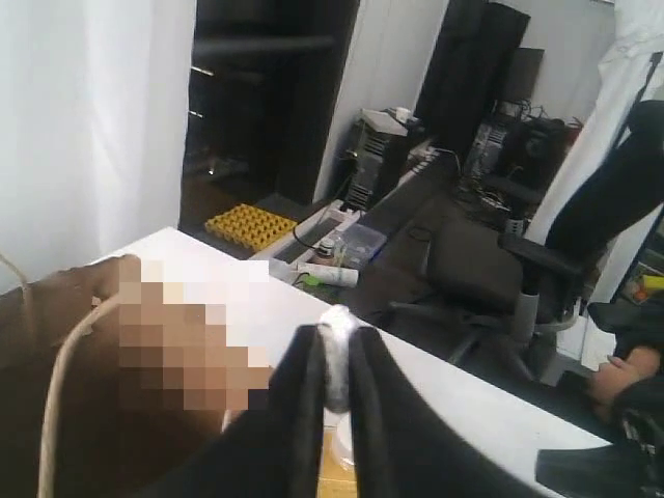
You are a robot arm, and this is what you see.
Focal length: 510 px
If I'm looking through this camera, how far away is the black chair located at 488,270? Depth: 1763 mm.
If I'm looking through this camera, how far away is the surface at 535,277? Depth: 1646 mm.
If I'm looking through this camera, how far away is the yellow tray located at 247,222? Depth: 2363 mm.
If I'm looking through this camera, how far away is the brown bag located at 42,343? Depth: 311 mm.
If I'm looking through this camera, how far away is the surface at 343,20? Depth: 2346 mm.
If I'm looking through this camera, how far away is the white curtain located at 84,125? Depth: 722 mm.
